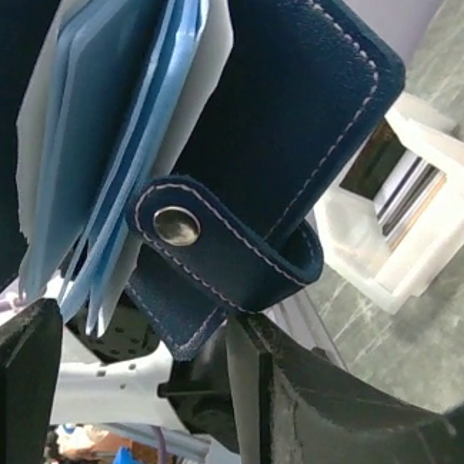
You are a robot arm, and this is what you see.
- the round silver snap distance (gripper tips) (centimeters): 4.5
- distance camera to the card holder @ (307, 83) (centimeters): 10.1
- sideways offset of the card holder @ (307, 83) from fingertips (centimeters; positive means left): -2.9
